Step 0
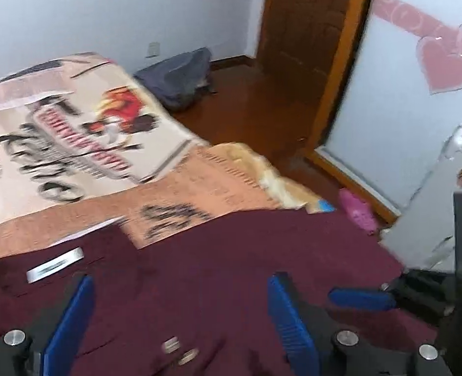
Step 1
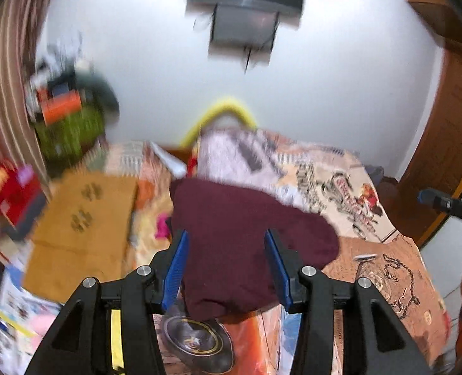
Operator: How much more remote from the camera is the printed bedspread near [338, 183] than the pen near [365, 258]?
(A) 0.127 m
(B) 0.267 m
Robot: (B)
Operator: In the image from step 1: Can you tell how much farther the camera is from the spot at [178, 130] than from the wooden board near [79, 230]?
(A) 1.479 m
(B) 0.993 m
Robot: (B)
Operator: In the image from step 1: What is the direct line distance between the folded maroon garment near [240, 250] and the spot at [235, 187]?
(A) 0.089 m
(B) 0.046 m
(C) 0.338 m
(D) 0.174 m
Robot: (D)
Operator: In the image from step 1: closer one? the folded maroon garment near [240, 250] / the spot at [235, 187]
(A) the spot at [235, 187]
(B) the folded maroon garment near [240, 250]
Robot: (B)
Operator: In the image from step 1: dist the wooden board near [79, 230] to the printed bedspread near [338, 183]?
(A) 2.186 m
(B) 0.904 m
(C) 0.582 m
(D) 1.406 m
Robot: (B)
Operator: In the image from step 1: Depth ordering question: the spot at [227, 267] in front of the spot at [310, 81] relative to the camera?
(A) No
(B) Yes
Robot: (B)
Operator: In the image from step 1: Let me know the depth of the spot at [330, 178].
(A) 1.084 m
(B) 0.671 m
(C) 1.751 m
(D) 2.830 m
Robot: (B)
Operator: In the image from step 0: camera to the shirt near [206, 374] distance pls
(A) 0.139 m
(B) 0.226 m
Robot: (B)
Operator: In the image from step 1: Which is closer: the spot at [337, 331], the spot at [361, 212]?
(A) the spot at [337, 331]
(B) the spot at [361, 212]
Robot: (A)
